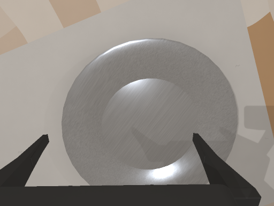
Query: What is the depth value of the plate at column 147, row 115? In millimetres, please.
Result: 269 millimetres or so.
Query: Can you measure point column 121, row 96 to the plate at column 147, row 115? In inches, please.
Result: My estimate is 1.7 inches.
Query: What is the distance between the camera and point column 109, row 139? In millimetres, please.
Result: 274 millimetres, roughly.
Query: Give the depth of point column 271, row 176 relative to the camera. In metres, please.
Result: It's 0.306 metres away.
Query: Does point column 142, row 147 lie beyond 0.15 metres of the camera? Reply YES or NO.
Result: YES
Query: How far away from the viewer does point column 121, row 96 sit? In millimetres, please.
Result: Maybe 261 millimetres.
